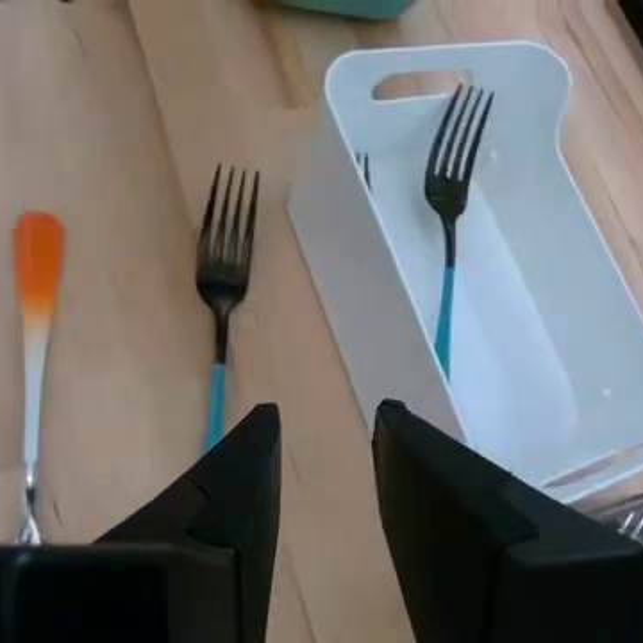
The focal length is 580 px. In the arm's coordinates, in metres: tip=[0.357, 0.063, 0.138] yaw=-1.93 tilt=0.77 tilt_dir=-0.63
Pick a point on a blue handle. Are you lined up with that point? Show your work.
Blue handle: pixel (220, 367)
Going straight down, the gripper lands at: (211, 494)
Gap right in the image ≈ 0.000 m
Gap up in the image ≈ 0.056 m
Image right, in the arm's axes = (cos(yaw), sin(yaw)) = (cos(-1.93), sin(-1.93)) = (-0.352, -0.936)
Image up, in the arm's axes = (-sin(yaw), cos(yaw)) = (0.936, -0.352)
Move = gap right × image right + gap up × image up = 0.000 × (-0.352, -0.936) + 0.056 × (0.936, -0.352) = (0.052, -0.020) m
New position = tip + move = (0.357, 0.063) + (0.052, -0.020) = (0.409, 0.043) m
Distance to move = √(0.052² + (-0.020)²) = 0.056 m
Lined up (within 0.02 m)? 0.056 ≥ 0.02, so no
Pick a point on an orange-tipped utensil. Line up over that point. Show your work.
Orange-tipped utensil: pixel (38, 234)
Going straight down, the gripper lands at: (211, 494)
Gap right in the image ≈ -0.085 m
Gap up in the image ≈ 0.109 m
Image right, in the arm's axes = (cos(yaw), sin(yaw)) = (cos(-1.93), sin(-1.93)) = (-0.352, -0.936)
Image up, in the arm's axes = (-sin(yaw), cos(yaw)) = (0.936, -0.352)
Move = gap right × image right + gap up × image up = -0.085 × (-0.352, -0.936) + 0.109 × (0.936, -0.352) = (0.132, 0.041) m
New position = tip + move = (0.357, 0.063) + (0.132, 0.041) = (0.489, 0.104) m
Distance to move = √(0.132² + 0.041²) = 0.138 m
Lined up before the move (within 0.02 m)? 0.138 ≥ 0.02, so no
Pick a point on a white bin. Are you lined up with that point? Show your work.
White bin: pixel (577, 400)
Going straight down, the gripper lands at: (211, 494)
Gap right in the image ≈ 0.195 m
Gap up in the image ≈ 0.053 m
Image right, in the arm's axes = (cos(yaw), sin(yaw)) = (cos(-1.93), sin(-1.93)) = (-0.352, -0.936)
Image up, in the arm's axes = (-sin(yaw), cos(yaw)) = (0.936, -0.352)
Move = gap right × image right + gap up × image up = 0.195 × (-0.352, -0.936) + 0.053 × (0.936, -0.352) = (-0.019, -0.201) m
New position = tip + move = (0.357, 0.063) + (-0.019, -0.201) = (0.338, -0.138) m
Distance to move = √((-0.019)² + (-0.201)²) = 0.202 m
Lined up (within 0.02 m)? 0.202 ≥ 0.02, so no
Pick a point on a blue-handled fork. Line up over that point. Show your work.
Blue-handled fork: pixel (229, 224)
Going straight down, the gripper lands at: (211, 494)
Gap right in the image ≈ 0.002 m
Gap up in the image ≈ 0.131 m
Image right, in the arm's axes = (cos(yaw), sin(yaw)) = (cos(-1.93), sin(-1.93)) = (-0.352, -0.936)
Image up, in the arm's axes = (-sin(yaw), cos(yaw)) = (0.936, -0.352)
Move = gap right × image right + gap up × image up = 0.002 × (-0.352, -0.936) + 0.131 × (0.936, -0.352) = (0.122, -0.048) m
New position = tip + move = (0.357, 0.063) + (0.122, -0.048) = (0.479, 0.015) m
Distance to move = √(0.122² + (-0.048)²) = 0.131 m
Lined up before the move (within 0.02 m)? 0.131 ≥ 0.02, so no
